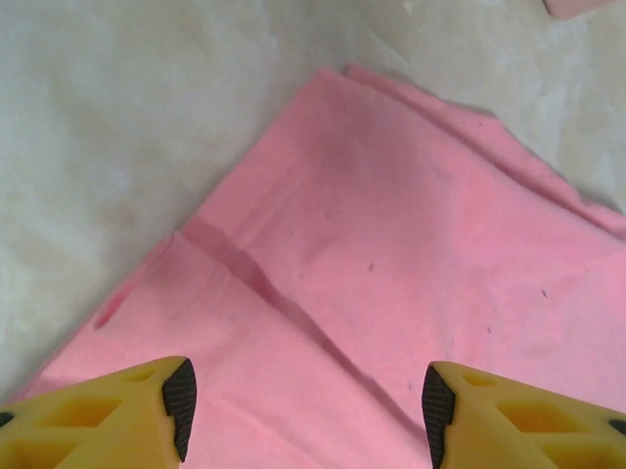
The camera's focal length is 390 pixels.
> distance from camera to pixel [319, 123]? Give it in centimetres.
15.7 cm
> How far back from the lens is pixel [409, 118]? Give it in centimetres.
17.1 cm
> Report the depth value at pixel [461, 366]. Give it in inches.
3.4 in
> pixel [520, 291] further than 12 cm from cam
yes
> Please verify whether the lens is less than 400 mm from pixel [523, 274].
yes
